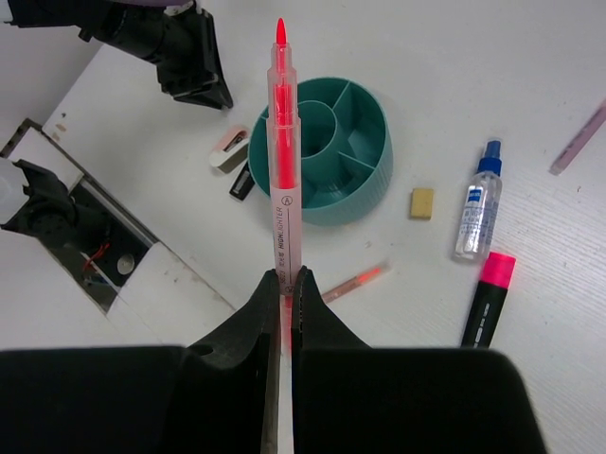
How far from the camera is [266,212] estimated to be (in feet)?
1.595

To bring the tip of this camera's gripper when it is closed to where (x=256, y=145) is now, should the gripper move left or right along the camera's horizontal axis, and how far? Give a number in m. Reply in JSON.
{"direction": "left", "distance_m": 0.048}

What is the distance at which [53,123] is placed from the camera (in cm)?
67.3

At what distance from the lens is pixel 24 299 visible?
0.589 metres

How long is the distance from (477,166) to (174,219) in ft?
1.309

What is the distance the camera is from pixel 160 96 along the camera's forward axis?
60.1cm

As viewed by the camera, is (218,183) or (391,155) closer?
(391,155)

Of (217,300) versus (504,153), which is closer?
(504,153)

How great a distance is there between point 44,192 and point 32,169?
3.9 cm

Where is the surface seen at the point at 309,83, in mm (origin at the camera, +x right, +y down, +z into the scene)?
(5, -157, 401)

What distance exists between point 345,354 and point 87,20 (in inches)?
15.92

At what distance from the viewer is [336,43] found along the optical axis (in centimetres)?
51.6

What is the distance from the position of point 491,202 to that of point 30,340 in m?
0.666

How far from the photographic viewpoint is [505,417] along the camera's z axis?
0.030m

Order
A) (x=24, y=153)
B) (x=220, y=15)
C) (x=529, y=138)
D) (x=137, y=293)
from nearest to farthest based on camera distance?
(x=529, y=138) → (x=137, y=293) → (x=220, y=15) → (x=24, y=153)

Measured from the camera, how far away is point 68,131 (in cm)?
65.3

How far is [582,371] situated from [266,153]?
0.378 m

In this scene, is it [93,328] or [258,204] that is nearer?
[258,204]

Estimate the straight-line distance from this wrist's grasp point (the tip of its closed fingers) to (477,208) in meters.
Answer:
0.293

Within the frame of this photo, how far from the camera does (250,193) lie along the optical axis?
501 mm

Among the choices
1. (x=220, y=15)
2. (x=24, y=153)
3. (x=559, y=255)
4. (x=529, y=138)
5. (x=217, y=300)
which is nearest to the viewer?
(x=559, y=255)

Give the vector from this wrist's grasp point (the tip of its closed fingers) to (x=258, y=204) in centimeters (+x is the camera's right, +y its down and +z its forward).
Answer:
(-5.6, -5.2, 34.4)

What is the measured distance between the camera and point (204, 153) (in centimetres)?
54.3

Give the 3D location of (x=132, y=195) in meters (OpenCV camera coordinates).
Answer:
(-0.264, -0.052, 0.569)

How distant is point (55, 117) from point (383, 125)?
61.9cm

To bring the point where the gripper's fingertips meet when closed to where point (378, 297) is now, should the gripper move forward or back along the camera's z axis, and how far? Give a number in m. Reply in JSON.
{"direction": "forward", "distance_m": 0.266}

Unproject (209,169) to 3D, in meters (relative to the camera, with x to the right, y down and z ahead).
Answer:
(-0.135, -0.085, 0.533)
